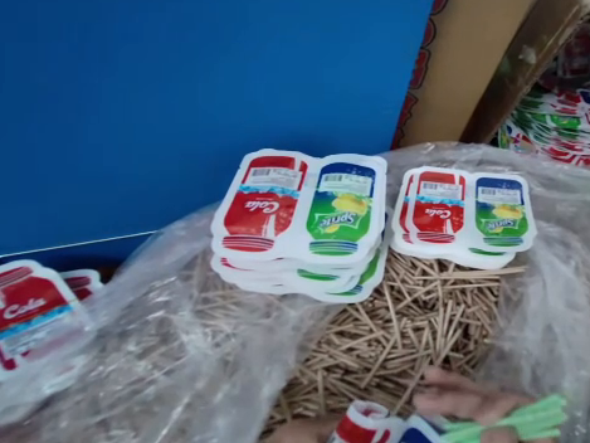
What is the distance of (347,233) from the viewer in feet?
1.070

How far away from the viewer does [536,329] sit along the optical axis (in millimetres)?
290

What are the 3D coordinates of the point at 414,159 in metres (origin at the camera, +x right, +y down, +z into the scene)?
(0.136, -0.095, 0.438)

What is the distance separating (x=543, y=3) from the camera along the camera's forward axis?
1.323 feet

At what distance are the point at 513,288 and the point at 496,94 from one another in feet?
1.284

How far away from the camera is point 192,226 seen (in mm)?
413

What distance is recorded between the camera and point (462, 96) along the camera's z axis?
0.420 meters

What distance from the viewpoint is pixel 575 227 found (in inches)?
13.62

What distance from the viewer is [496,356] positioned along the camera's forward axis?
31.3 cm

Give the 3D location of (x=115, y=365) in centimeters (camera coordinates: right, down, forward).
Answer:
(-11.2, 12.4, 33.8)

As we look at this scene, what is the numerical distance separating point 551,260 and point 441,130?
263 mm

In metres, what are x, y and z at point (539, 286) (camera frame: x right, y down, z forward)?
(0.199, 0.074, 0.302)

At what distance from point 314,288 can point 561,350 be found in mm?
205

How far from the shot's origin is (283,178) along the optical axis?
14.29 inches

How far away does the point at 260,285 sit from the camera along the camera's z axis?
0.368 m
